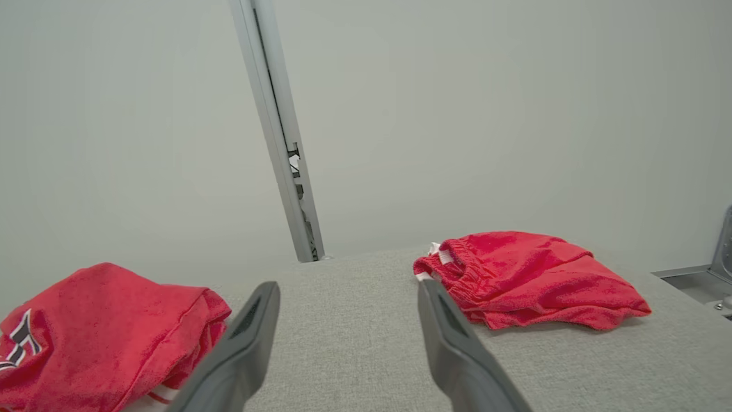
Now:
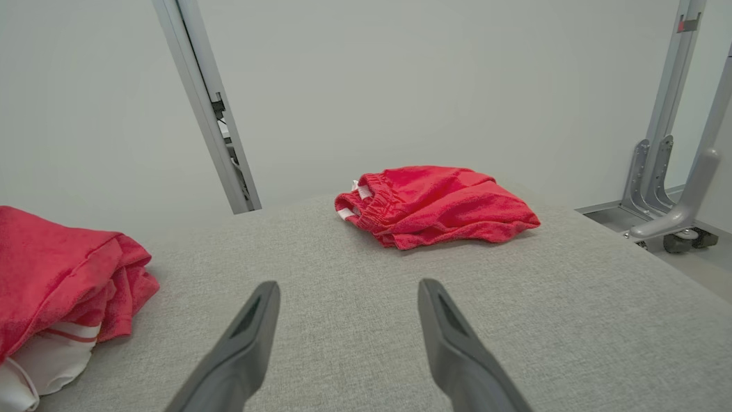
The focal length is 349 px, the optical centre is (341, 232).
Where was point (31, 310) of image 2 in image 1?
[127, 379]
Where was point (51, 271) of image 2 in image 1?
[148, 331]
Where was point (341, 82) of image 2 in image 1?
[412, 132]
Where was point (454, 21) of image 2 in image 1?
[532, 76]
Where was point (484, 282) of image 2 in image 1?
[593, 381]
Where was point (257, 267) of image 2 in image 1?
[335, 332]
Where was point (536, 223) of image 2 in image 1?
[647, 311]
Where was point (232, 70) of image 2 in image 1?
[308, 119]
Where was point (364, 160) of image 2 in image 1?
[430, 209]
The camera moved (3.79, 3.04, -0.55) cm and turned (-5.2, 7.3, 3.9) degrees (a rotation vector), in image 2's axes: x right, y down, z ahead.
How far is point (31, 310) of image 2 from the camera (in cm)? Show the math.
Same point in image 1: (127, 379)
Lens distortion: too large to triangulate
Depth by eye ≈ 20.6 cm
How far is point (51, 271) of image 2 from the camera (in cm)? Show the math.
Same point in image 1: (148, 331)
Lens distortion: small
With the camera's turn undone = (148, 331) rotated by (5.2, -7.3, -3.9) degrees = (98, 319)
Shift in y = 319 − 271 = 48 px
Pixels from centre = 319 − 232 = 87 px
Depth = (focal length × move down − pixels from centre × move ahead) / shift = (349 × 3.04 − 87 × (-0.55)) / 48 = (1060.96 − (-47.85)) / 48 = 1108.81 / 48 = 23.1 cm
